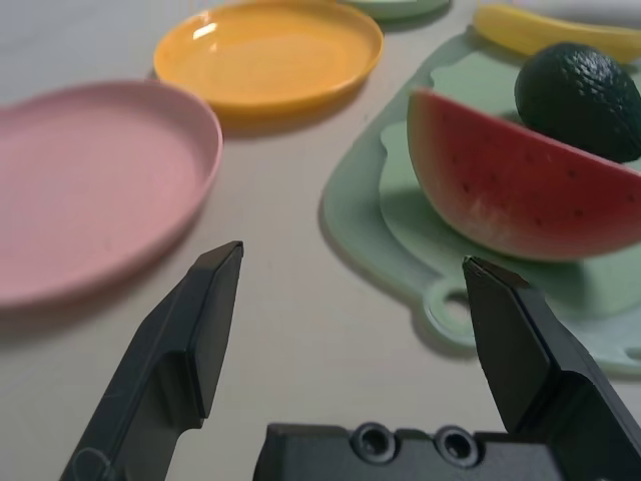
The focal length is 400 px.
Q1. Please give distance of the watermelon at (x=521, y=184) from the spot at (x=590, y=286). I need it in inches.
A1. around 2.4 inches

Q2. Which sits in front relative to the camera, the watermelon at (x=521, y=184) or the spot at (x=160, y=420)?
A2. the spot at (x=160, y=420)

Q3. Could you estimate how far the spot at (x=348, y=215) is from the camera? I need it in inches.
A3. around 8.5 inches

Q4. Where along the depth axis is the spot at (x=565, y=432), counting from the camera? I need it in inches.
A4. around 3.2 inches

Q5. I want to know how far the spot at (x=209, y=432) is from the camera. I need it in inches.
A5. around 6.0 inches

